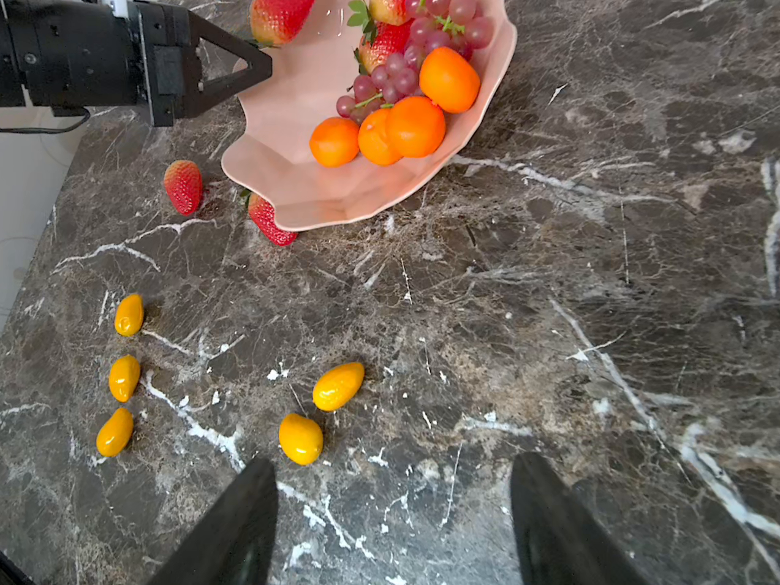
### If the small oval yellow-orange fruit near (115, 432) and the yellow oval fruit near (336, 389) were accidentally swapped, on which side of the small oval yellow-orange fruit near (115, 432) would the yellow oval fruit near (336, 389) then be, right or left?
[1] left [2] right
1

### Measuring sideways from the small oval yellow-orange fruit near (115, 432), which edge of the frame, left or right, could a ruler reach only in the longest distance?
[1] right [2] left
1

